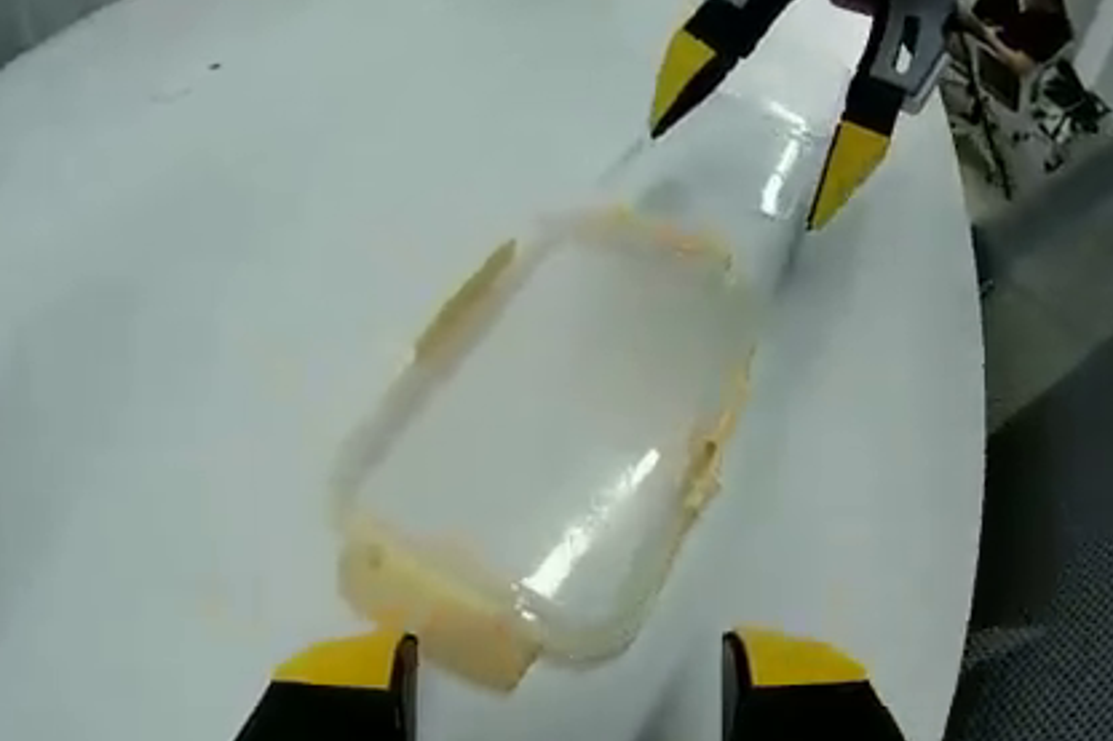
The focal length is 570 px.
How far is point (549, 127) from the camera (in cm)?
31.7
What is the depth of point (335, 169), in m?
0.27
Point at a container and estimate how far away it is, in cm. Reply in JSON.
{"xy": [525, 485], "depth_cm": 17.9}
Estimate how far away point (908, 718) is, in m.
0.14
